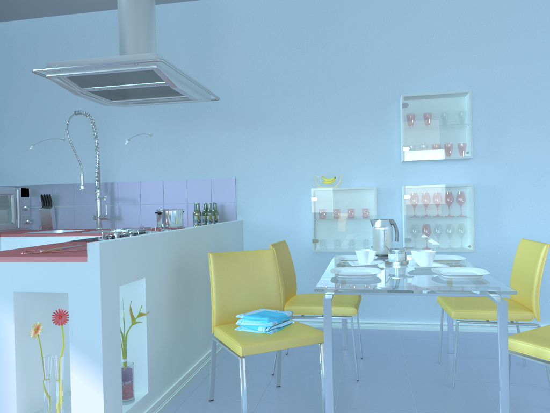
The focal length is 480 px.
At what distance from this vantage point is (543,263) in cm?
229

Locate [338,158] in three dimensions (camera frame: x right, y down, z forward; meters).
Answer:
(0.46, -0.35, 3.48)

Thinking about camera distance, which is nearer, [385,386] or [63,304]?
[63,304]

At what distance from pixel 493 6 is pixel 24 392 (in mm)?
3524

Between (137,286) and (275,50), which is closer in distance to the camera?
(137,286)

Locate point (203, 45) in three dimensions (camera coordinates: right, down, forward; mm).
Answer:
(-553, -1240, 3671)

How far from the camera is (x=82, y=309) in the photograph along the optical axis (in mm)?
1710

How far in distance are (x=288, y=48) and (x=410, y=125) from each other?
1073 mm

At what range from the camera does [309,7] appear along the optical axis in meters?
3.51

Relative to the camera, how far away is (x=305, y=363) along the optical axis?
8.97ft

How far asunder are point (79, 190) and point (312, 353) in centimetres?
230

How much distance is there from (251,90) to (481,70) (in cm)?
164

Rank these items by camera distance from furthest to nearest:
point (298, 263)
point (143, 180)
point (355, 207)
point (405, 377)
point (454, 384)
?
point (143, 180) → point (298, 263) → point (355, 207) → point (405, 377) → point (454, 384)

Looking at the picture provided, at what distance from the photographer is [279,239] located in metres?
3.58

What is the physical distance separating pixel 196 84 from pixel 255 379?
5.34ft

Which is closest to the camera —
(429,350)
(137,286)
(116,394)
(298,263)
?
(116,394)

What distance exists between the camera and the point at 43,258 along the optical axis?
1.74 m

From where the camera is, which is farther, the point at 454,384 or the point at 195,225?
the point at 195,225

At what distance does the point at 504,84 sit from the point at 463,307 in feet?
5.63

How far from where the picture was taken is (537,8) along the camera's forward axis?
321cm

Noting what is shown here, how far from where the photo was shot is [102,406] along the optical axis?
66.9 inches

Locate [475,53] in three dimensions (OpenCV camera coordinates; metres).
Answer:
(1.38, -1.06, 3.29)

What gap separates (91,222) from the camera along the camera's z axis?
3.86 metres
